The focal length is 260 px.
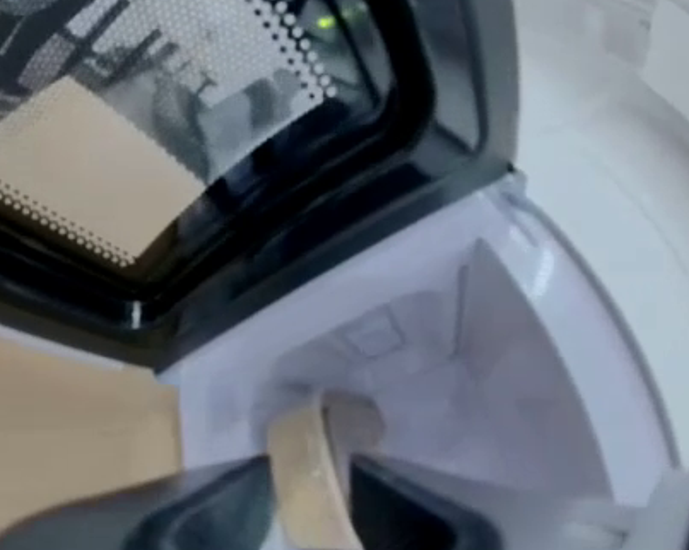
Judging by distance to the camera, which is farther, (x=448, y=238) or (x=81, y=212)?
(x=448, y=238)

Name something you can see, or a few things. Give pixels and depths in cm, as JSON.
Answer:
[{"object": "food container", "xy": [312, 484], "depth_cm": 11.4}]

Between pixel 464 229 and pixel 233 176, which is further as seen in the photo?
pixel 464 229

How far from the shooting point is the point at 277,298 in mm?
125

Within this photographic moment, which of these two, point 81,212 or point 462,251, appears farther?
point 462,251

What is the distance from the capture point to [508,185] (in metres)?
0.113

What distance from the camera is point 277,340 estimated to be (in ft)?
0.444

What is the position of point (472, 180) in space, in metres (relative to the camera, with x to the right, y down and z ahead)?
(0.056, -0.042, 0.109)

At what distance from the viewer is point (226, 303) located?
0.116 m

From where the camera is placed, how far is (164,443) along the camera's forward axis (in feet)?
0.396

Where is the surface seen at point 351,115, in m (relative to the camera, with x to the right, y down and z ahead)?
(0.003, -0.056, 0.087)

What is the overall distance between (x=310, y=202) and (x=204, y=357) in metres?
0.111

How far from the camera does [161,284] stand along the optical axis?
105mm

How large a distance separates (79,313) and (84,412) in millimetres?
64

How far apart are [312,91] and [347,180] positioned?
0.032 metres

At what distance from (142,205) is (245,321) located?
0.247ft

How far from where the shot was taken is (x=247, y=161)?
87mm

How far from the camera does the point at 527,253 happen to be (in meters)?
0.104
